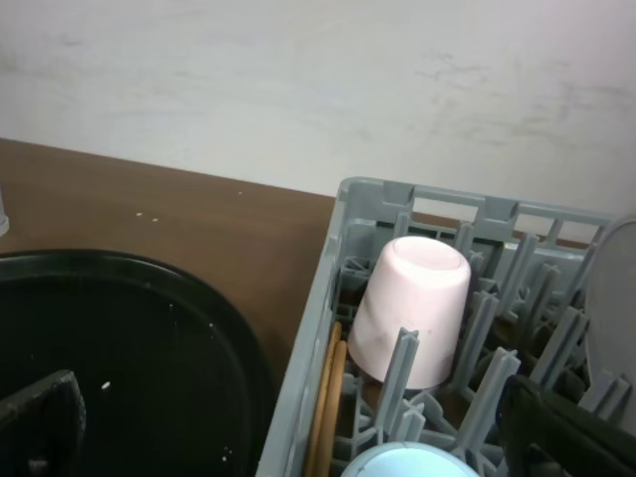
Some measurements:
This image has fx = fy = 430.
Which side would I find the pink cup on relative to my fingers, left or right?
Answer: Right
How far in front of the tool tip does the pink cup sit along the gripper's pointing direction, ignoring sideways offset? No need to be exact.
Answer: 16 cm
